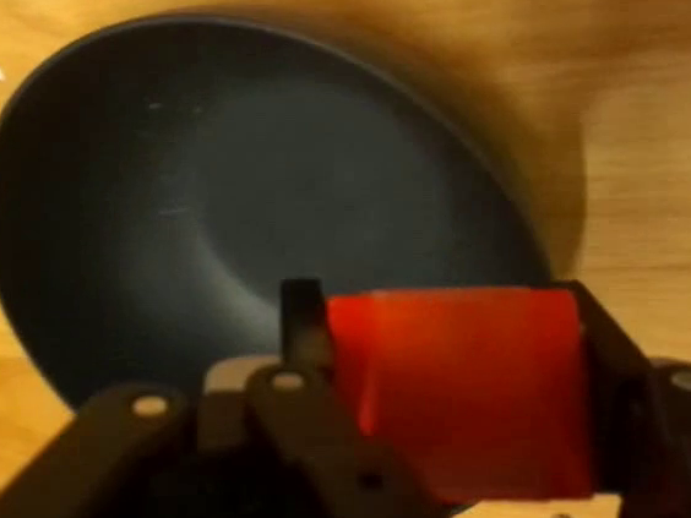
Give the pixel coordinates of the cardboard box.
I can't see the cardboard box here.
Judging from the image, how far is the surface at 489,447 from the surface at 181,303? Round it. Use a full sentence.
The surface at 489,447 and the surface at 181,303 sit about 20 cm from each other.
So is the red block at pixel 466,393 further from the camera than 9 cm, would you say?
yes
